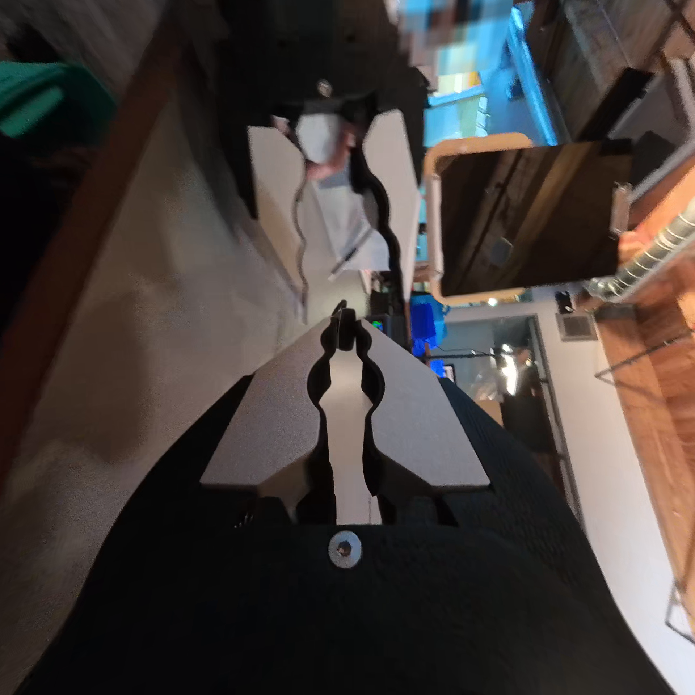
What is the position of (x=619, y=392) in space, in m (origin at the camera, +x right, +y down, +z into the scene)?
(3.187, 0.528, 3.417)

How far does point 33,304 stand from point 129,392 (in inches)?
1.67

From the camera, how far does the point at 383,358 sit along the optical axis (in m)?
0.104

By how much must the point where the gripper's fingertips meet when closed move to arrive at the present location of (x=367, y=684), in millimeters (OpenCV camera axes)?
(3, 57, -116)

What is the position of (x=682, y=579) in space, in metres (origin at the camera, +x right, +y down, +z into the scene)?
(3.189, 2.205, 2.773)

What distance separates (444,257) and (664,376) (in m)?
4.246

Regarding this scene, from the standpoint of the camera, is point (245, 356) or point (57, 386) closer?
point (57, 386)

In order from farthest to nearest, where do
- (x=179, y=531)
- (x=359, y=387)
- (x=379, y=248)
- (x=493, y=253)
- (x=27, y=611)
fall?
(x=493, y=253)
(x=359, y=387)
(x=379, y=248)
(x=27, y=611)
(x=179, y=531)

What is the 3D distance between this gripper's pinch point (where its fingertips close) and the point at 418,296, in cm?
249.5

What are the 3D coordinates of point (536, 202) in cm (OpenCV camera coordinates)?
(41.5, -31.8, 63.9)

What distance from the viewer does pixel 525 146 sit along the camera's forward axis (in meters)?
0.612

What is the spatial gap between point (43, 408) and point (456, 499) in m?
0.121

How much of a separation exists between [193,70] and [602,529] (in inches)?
180.16

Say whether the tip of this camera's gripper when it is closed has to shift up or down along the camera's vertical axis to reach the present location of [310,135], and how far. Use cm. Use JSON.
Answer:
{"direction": "up", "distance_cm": 10.3}

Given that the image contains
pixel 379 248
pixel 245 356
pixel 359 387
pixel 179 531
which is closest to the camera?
pixel 179 531

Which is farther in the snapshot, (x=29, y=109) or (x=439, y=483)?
(x=29, y=109)

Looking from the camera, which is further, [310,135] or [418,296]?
[418,296]

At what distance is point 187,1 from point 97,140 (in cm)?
55.7

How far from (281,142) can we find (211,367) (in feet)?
0.397

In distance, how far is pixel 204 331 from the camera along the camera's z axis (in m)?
0.159

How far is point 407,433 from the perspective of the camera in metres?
0.076

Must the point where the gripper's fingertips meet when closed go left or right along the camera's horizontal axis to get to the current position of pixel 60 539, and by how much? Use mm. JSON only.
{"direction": "left", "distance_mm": 90}

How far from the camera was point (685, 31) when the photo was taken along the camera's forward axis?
268.6 centimetres

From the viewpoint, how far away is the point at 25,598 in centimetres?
8.3

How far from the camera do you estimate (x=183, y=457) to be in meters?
0.071

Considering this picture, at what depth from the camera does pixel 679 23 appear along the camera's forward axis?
8.945 ft

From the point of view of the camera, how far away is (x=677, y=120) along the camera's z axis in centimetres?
59.6
